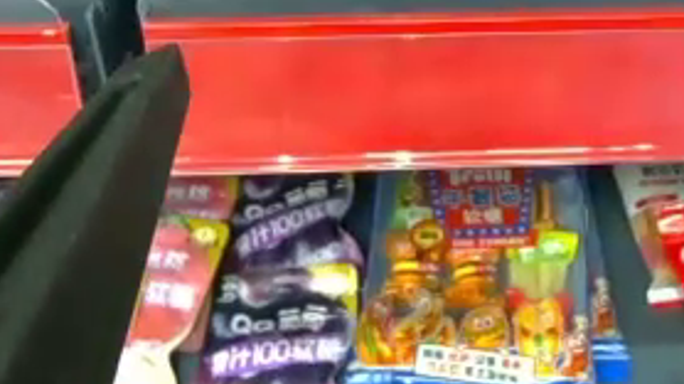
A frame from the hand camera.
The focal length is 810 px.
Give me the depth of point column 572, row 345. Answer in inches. Estimated at 17.7 inches.
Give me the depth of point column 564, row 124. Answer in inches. Estimated at 7.0 inches.
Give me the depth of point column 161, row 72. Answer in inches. Estimated at 4.7 inches.
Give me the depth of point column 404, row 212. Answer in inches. Estimated at 19.8 inches.
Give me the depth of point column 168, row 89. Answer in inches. Estimated at 4.7 inches.
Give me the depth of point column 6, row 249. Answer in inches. Estimated at 3.5 inches.
